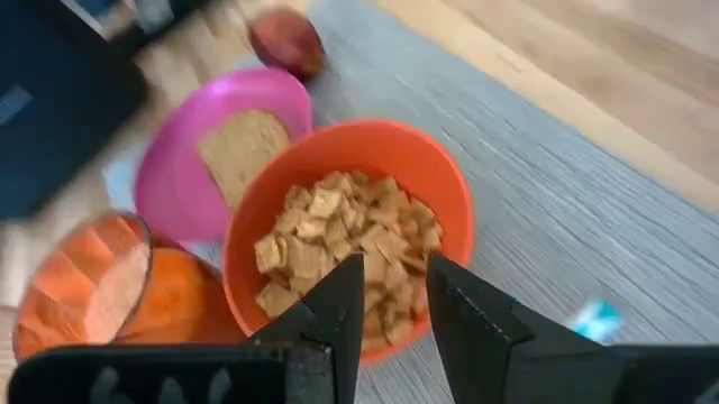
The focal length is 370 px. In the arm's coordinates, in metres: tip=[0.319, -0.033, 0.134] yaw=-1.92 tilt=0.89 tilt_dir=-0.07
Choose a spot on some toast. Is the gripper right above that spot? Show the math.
Toast: at (243, 146)
Going straight down, the gripper lands at: (452, 337)
Error right in the picture ~ -0.165 m
Error up in the picture ~ 0.169 m
Picture right, in the arm's axes = (cos(yaw), sin(yaw)) = (cos(-1.92), sin(-1.92)) = (-0.342, -0.940)
Picture up, in the arm's axes = (-sin(yaw), cos(yaw)) = (0.940, -0.342)
Move = error right * picture right + error up * picture up = -0.165 * (-0.342, -0.940) + 0.169 * (0.940, -0.342) = (0.215, 0.097) m
New position = tip + move = (0.319, -0.033) + (0.215, 0.097) = (0.534, 0.064) m
Length of the move = sqrt(0.215**2 + 0.097**2) = 0.236 m
Lined up (within 0.02 m)? 0.236 >= 0.02, so no
